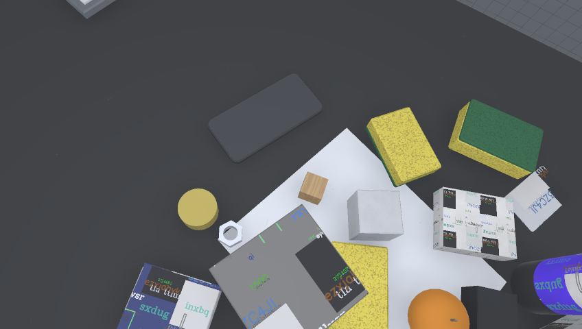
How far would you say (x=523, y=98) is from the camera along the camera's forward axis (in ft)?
1.822

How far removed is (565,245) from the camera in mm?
479

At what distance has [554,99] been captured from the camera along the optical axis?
56.1 cm

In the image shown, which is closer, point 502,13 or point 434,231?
point 434,231

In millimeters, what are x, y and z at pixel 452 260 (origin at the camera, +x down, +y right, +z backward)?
(117, 197, -455)

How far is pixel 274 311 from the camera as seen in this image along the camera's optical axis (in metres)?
0.233

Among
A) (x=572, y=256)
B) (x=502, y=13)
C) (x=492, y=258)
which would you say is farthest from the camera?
(x=502, y=13)

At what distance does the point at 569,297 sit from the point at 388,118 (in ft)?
0.882

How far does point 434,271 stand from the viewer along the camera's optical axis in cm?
44.8

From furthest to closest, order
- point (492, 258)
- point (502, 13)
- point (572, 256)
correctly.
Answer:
point (502, 13) → point (492, 258) → point (572, 256)

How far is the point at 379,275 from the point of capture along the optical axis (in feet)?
1.363

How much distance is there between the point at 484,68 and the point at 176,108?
457 mm

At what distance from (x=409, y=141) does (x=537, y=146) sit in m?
0.171

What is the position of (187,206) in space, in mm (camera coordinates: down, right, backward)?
(48, -116, -421)

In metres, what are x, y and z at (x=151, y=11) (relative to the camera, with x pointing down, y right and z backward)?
(-0.220, -0.201, -0.538)

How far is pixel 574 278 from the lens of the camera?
364 mm

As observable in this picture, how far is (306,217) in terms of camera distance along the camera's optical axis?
10.07 inches

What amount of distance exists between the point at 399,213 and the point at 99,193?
34.7 centimetres

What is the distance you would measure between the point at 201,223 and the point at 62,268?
0.515ft

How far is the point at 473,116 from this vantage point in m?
0.494

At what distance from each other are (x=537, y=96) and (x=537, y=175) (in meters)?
0.131

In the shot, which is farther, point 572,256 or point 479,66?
point 479,66

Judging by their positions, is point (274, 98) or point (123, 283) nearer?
point (123, 283)
